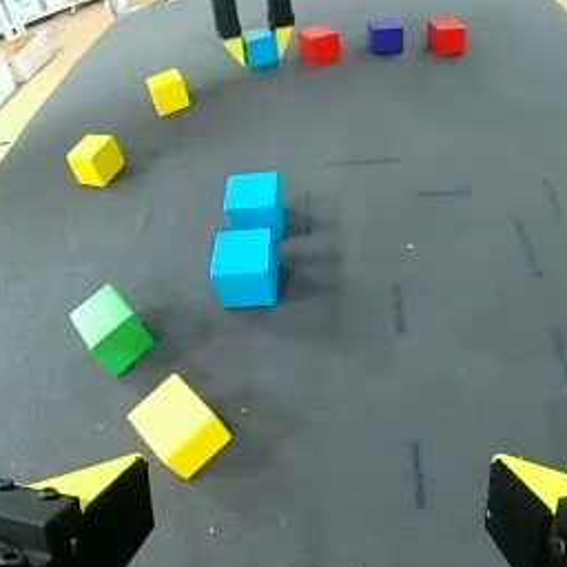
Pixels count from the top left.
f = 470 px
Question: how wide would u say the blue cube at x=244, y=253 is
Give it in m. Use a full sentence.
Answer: For the blue cube at x=244, y=253, the width is 0.034 m.

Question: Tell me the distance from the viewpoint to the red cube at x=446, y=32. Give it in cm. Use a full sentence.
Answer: The z-distance from the camera to the red cube at x=446, y=32 is 39.4 cm.

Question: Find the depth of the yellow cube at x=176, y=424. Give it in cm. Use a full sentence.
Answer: The yellow cube at x=176, y=424 appears at a camera distance of 18.3 cm.

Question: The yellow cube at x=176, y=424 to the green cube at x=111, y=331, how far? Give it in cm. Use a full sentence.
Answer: distance from the yellow cube at x=176, y=424 to the green cube at x=111, y=331 is roughly 6.5 cm

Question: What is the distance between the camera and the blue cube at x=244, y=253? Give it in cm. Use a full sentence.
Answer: The estimated depth of the blue cube at x=244, y=253 from the camera is 23.5 cm.

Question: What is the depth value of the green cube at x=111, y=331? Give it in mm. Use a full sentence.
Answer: The camera is separated from the green cube at x=111, y=331 by 213 mm.

